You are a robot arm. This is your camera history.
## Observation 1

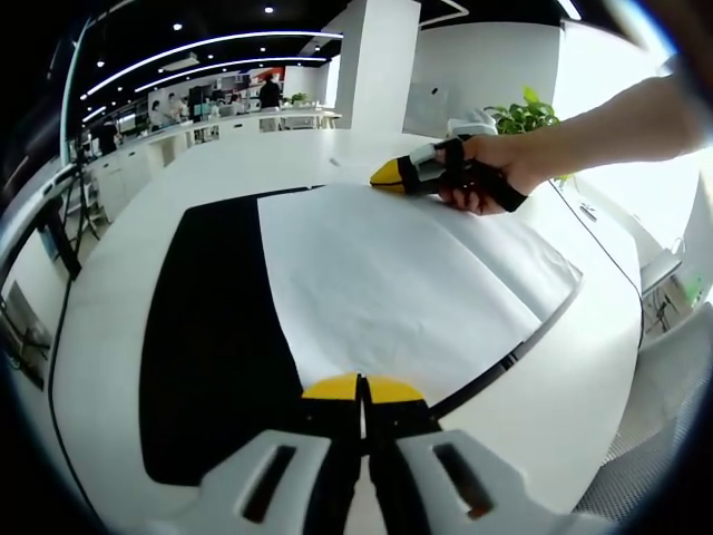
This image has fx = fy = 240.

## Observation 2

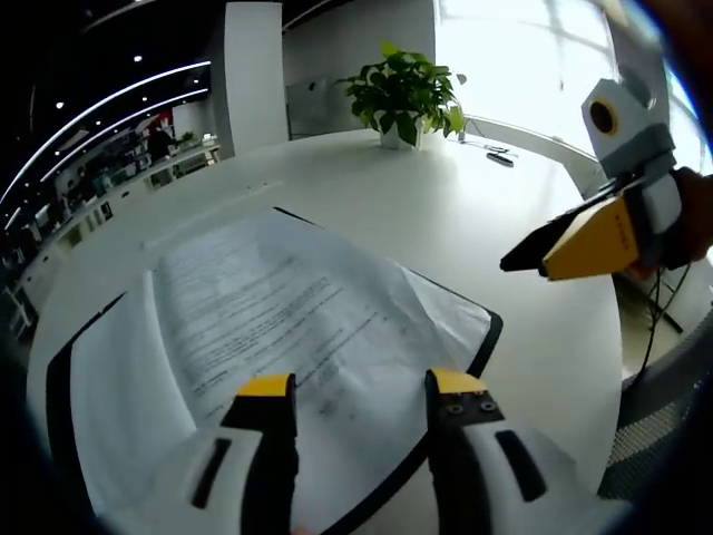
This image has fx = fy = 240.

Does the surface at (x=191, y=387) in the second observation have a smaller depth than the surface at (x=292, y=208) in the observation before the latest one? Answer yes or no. Yes
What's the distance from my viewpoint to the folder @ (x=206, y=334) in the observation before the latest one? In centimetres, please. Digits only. 12.9
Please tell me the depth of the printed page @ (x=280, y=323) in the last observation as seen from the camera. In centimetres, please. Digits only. 14.9
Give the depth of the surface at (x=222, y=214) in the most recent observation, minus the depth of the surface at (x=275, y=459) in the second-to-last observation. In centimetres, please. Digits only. 28.0
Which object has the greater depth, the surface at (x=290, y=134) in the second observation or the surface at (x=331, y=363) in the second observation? surface at (x=290, y=134) in the second observation
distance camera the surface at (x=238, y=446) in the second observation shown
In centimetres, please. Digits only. 4.6
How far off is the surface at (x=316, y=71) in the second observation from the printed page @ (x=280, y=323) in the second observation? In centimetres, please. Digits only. 346.4
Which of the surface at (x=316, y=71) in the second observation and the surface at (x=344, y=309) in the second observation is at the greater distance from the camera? surface at (x=316, y=71) in the second observation
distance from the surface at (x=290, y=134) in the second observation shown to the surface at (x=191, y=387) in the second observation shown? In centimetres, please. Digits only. 380.6
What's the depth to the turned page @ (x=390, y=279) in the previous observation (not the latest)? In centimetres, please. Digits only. 18.2
